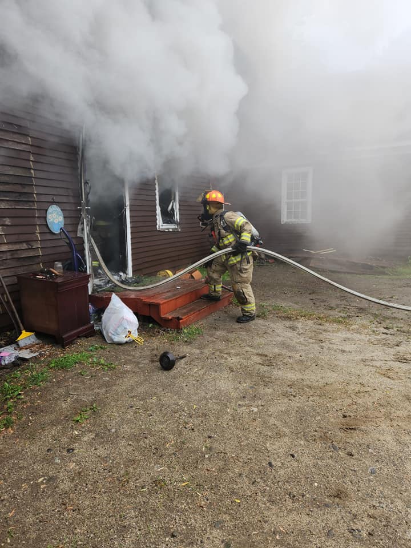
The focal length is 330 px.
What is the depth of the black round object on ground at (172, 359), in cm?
313.1
